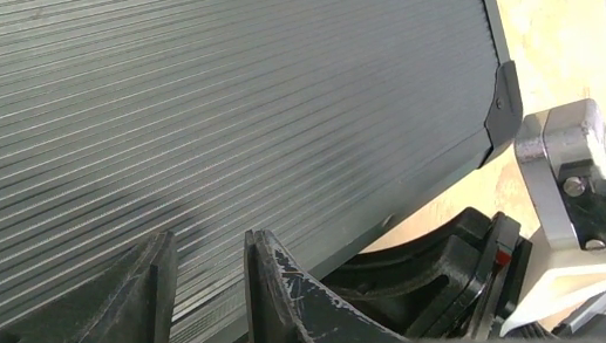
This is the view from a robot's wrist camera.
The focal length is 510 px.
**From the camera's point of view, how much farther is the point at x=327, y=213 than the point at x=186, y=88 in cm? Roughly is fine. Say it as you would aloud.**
Four centimetres.

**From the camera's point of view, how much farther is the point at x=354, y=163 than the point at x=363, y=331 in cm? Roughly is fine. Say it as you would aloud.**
Thirteen centimetres.

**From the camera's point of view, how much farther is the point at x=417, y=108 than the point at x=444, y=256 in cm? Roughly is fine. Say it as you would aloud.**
Four centimetres.

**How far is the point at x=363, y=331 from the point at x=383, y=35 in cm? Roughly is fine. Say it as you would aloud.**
Seventeen centimetres.

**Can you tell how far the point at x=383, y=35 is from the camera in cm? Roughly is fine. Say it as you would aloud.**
Twenty-two centimetres.

